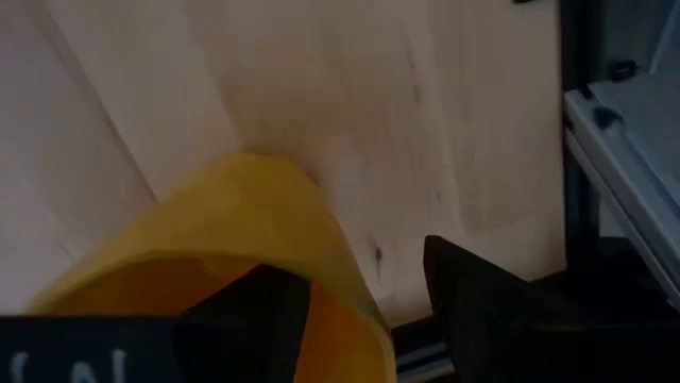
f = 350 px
distance to the spot at pixel (540, 271) minus distance to the spot at pixel (489, 322): 138 millimetres.
nearest to cam (the spot at pixel (560, 202)|the spot at pixel (134, 37)): The spot at pixel (134, 37).
camera range to the spot at pixel (343, 153): 162 millimetres.
depth reading for the spot at pixel (347, 59): 148 millimetres.
the spot at pixel (579, 26) depth value: 154 millimetres.
